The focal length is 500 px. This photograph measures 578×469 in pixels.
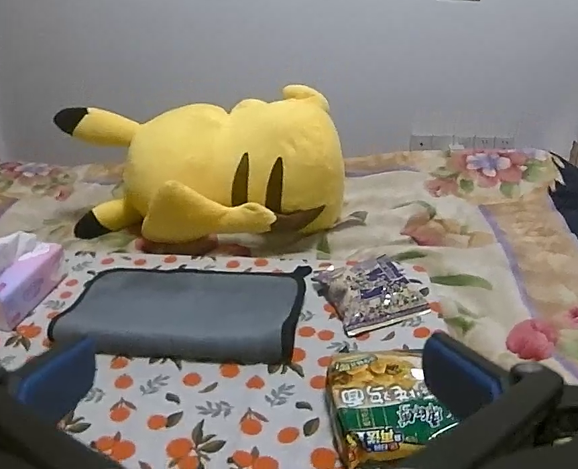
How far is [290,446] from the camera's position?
435mm

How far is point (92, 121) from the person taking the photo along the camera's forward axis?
2.689 ft

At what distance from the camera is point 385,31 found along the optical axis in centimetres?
169.0

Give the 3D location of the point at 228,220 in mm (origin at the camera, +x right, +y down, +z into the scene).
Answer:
(-95, -23, 772)

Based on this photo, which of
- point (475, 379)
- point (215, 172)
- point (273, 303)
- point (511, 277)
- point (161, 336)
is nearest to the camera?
point (475, 379)

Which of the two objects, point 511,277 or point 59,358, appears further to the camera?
point 511,277

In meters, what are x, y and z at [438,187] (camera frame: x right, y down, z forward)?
(0.318, -0.098, 1.020)

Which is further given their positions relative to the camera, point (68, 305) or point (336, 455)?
point (68, 305)

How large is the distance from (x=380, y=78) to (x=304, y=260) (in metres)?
1.188

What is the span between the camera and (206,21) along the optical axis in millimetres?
1723

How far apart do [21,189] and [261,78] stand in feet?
3.438

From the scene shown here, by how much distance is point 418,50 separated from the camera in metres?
1.709

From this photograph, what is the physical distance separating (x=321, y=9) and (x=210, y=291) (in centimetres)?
136.7

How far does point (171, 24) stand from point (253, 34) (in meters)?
0.320

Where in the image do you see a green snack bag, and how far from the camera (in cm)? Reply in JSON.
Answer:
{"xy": [393, 409], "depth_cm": 42.5}

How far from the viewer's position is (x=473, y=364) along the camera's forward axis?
104mm

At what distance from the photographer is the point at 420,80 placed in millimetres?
1760

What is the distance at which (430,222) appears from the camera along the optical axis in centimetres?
88.0
